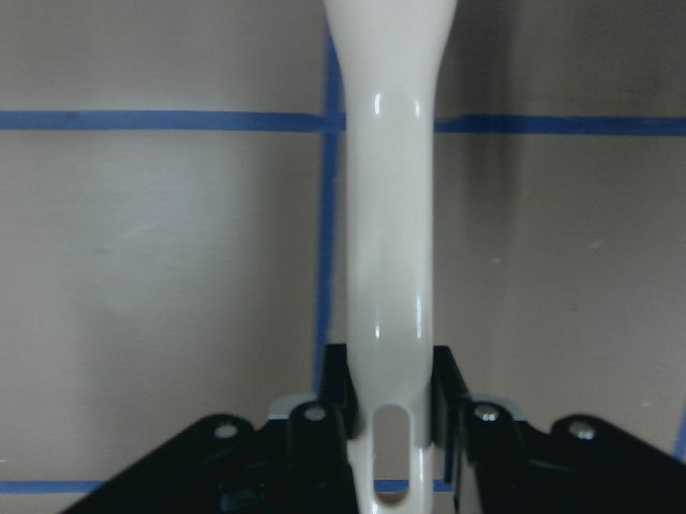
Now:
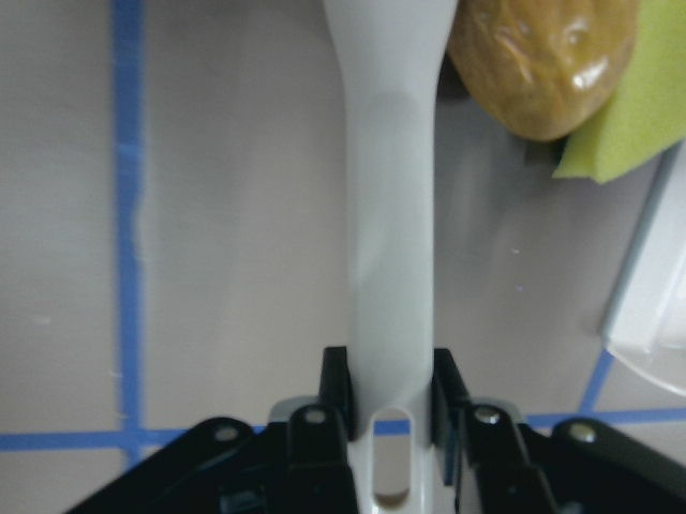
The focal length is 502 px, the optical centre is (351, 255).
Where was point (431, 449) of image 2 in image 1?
moved
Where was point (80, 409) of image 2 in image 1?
hidden
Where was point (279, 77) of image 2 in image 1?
out of view
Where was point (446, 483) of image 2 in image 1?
moved
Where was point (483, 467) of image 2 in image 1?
on the gripper
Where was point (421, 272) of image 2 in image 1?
moved
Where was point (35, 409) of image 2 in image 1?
hidden
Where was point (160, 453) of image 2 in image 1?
on the gripper
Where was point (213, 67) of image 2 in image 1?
out of view
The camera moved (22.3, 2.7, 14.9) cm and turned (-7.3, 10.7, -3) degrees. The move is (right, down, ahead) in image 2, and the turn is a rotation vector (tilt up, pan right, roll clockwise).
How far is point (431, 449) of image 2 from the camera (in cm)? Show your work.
Match in image 1: it moved, so can't triangulate
Depth ≈ 13.9 cm
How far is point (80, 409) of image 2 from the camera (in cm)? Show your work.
Match in image 1: hidden, so can't triangulate
Depth ≈ 22.6 cm
